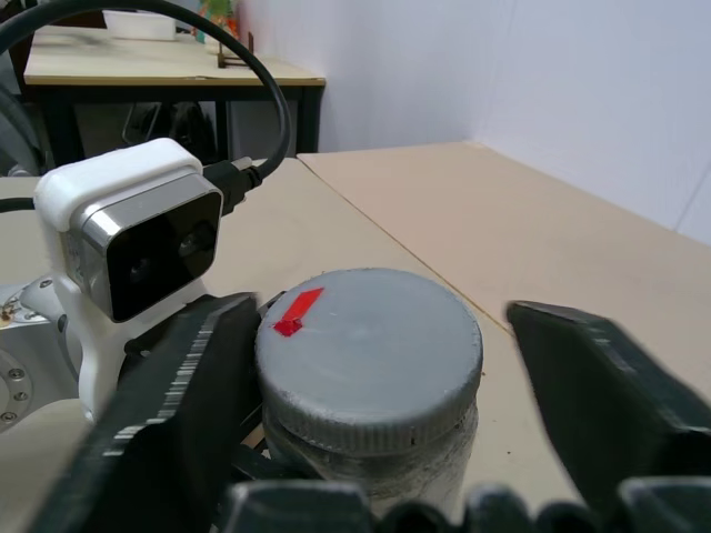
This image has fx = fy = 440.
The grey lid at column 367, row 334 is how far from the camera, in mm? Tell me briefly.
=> Around 89 mm.
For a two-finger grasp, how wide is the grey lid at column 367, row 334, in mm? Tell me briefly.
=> My estimate is 43 mm.
